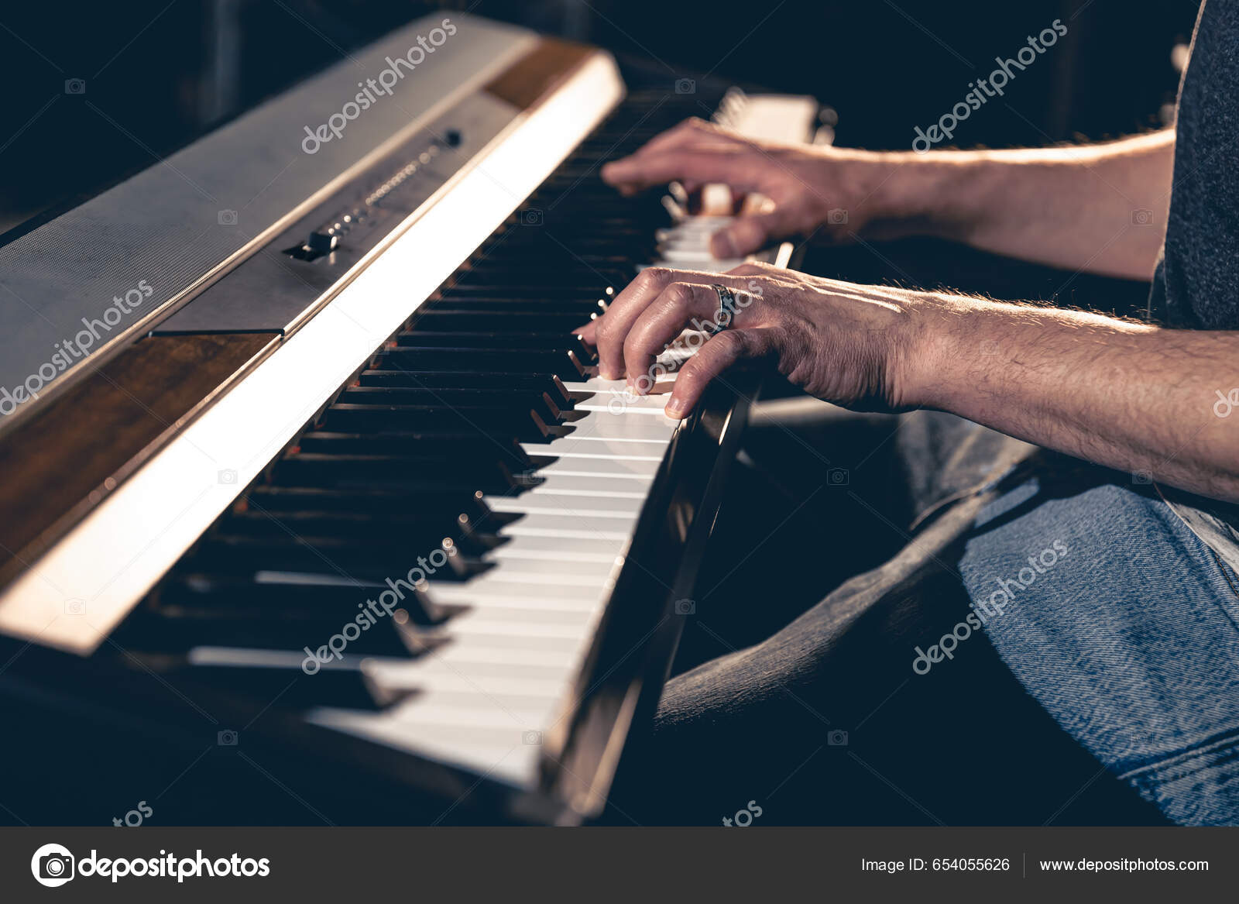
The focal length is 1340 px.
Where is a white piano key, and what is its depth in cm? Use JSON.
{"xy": [443, 743], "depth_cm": 37.4}
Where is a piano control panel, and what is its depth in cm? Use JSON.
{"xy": [348, 226], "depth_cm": 59.5}
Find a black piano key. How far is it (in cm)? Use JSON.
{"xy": [437, 419], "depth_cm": 49.8}
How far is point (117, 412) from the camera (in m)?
0.455
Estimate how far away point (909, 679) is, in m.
0.539
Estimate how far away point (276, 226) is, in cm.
57.8
